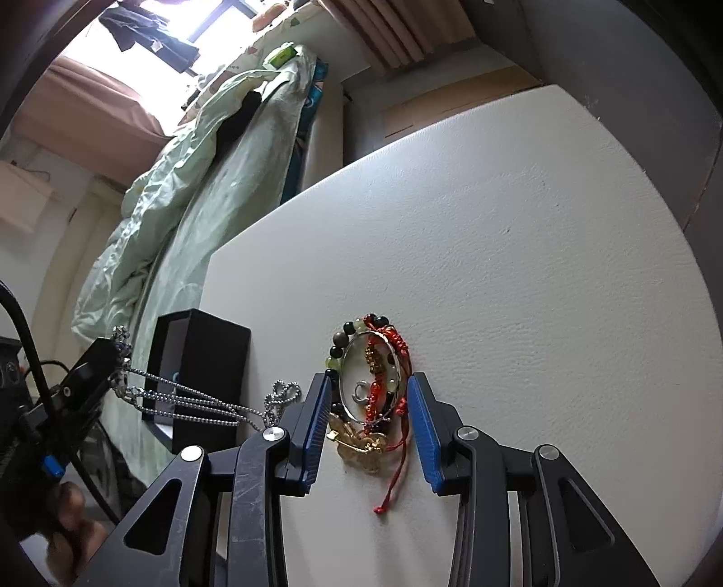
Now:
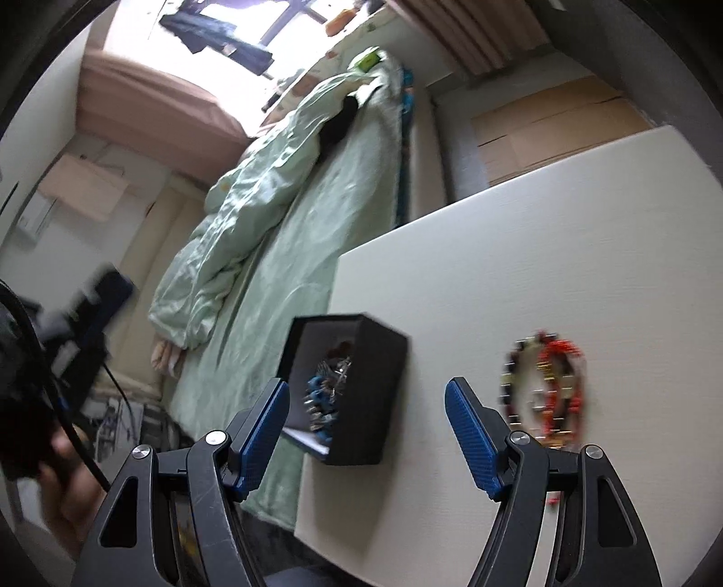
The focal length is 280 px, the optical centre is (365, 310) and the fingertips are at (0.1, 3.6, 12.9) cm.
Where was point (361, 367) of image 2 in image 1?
[193, 361]
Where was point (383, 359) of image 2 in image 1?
[220, 352]
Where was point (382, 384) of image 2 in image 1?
[220, 377]
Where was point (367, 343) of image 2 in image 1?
[198, 337]
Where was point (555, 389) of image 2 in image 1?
[378, 379]
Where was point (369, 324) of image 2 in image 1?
[200, 318]
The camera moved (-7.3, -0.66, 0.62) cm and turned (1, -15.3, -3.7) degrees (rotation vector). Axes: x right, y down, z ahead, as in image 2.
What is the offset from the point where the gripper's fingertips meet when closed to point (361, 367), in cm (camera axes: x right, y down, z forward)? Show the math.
Match in image 1: (193, 361)
Lens distortion: too large to triangulate
Depth by eye ≈ 19.4 cm
Right of the camera = (x - centre x) * depth / focal length = (361 - 365) * 19.4 / 280 = -0.3 cm
Down from the camera = (y - centre y) * depth / focal length = (367 - 310) * 19.4 / 280 = 3.9 cm
From the fingertips = (right, down, depth) - fingertips = (-0.3, 3.9, 19.4) - (0.1, 3.6, 12.9) = (-0.4, 0.3, 6.5) cm
Between the fingers? no
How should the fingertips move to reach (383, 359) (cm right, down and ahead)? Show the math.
Match in image 1: (220, 352)
Lens distortion: too large to triangulate
Depth by eye ≈ 20.9 cm
Right of the camera = (x - centre x) * depth / focal length = (383 - 365) * 20.9 / 280 = 1.3 cm
Down from the camera = (y - centre y) * depth / focal length = (359 - 310) * 20.9 / 280 = 3.7 cm
From the fingertips = (right, down, depth) - fingertips = (1.3, 3.7, 20.9) - (0.1, 3.6, 12.9) = (1.2, 0.1, 8.0) cm
Between the fingers? no
